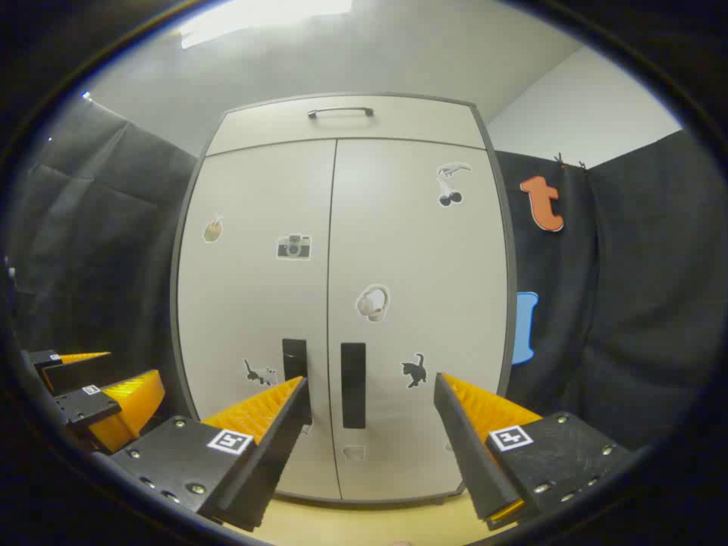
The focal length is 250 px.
What's the range from the camera to the shoe cabinet at (339, 303)?
=> 0.289 meters
Between the point at (196, 331) and the point at (312, 104), which is further from where the shot was taken?
=> The point at (312, 104)
Estimate the camera's range to the point at (236, 150).
=> 0.327 meters
Camera-to-point at (465, 224) range?
=> 0.297 meters
